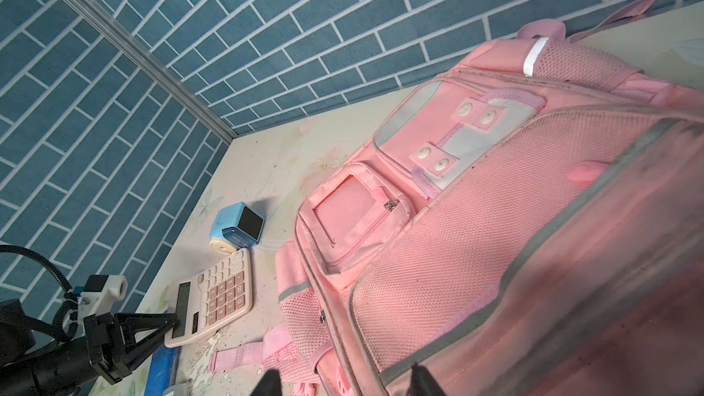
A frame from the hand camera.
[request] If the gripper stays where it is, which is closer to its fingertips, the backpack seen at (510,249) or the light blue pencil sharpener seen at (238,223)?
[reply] backpack
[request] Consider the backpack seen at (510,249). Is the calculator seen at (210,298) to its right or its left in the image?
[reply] left
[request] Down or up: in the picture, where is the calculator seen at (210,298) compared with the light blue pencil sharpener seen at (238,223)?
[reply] down
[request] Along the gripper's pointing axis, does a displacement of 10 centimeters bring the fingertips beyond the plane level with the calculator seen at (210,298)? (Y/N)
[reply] N
